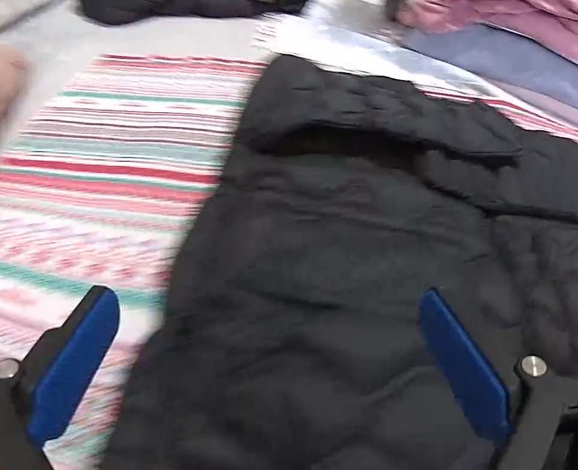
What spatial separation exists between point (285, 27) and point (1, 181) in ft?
2.111

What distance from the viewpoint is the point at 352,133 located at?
373mm

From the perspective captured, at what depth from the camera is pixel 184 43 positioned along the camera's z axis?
0.590 m

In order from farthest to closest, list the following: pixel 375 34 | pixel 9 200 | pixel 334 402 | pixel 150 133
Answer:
pixel 375 34 → pixel 150 133 → pixel 9 200 → pixel 334 402

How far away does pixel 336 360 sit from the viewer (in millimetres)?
221

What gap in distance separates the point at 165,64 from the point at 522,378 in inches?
23.69

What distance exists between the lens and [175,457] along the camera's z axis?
174 millimetres

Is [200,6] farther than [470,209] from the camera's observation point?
Yes

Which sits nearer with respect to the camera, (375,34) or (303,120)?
(303,120)

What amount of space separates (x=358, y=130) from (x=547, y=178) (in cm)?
28.1

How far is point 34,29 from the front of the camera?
592 millimetres

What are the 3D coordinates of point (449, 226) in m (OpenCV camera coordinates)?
(0.160, -0.006, 0.344)

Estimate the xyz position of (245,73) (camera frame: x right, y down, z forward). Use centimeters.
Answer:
(-6.6, -24.9, 53.1)

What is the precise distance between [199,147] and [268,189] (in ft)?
0.371

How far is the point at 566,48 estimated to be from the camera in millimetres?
532

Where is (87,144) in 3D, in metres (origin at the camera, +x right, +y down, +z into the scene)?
(-0.229, -0.098, 0.364)

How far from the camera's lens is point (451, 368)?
93 mm

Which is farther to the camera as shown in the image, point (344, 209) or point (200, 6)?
point (200, 6)

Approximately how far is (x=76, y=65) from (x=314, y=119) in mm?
434

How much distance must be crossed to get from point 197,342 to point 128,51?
22.07 inches

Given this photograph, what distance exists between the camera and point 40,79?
45.0 centimetres

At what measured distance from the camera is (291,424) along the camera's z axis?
19.3cm

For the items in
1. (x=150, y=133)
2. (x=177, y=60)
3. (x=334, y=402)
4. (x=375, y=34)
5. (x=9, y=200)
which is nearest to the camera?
(x=334, y=402)
